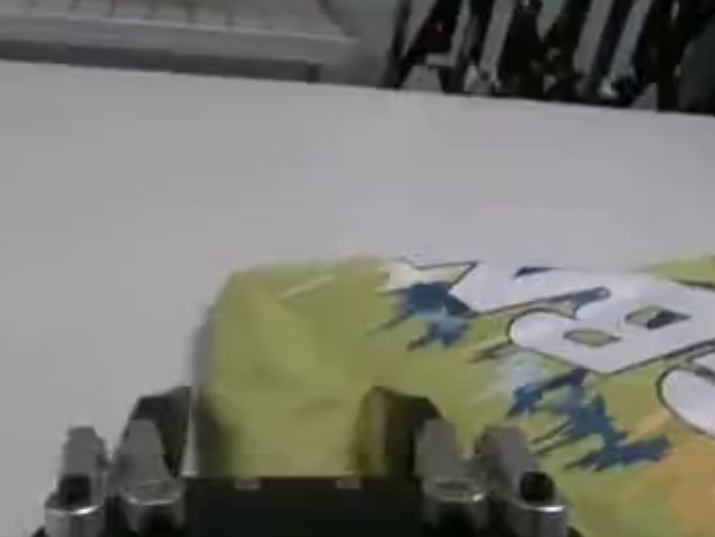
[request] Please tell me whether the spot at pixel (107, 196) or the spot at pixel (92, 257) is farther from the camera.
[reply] The spot at pixel (107, 196).
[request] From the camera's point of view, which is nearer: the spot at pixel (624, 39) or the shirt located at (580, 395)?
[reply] The shirt located at (580, 395).
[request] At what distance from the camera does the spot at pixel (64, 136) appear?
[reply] Roughly 41.0 cm.
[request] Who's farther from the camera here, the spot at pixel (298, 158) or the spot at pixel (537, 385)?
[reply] The spot at pixel (298, 158).
